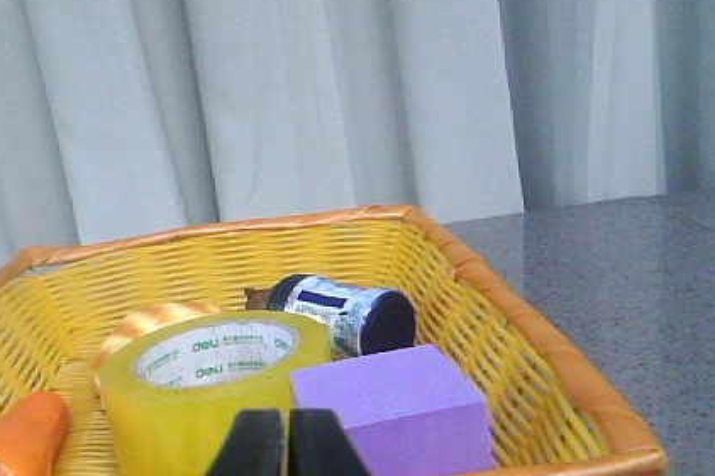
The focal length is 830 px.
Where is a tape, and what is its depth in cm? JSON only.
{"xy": [175, 388], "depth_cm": 36.1}
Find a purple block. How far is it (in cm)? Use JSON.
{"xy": [415, 420], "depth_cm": 28.7}
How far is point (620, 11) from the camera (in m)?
0.709
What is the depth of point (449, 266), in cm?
46.8
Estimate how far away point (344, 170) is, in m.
0.757
